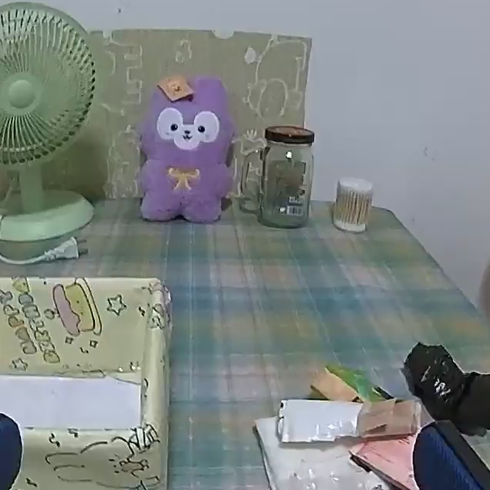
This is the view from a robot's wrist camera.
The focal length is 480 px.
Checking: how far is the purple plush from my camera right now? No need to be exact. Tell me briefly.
That's 66 centimeters.

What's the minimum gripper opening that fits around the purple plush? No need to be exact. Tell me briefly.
That'd be about 13 centimeters.

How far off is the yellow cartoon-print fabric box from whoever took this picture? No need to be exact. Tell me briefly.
Maybe 23 centimeters.

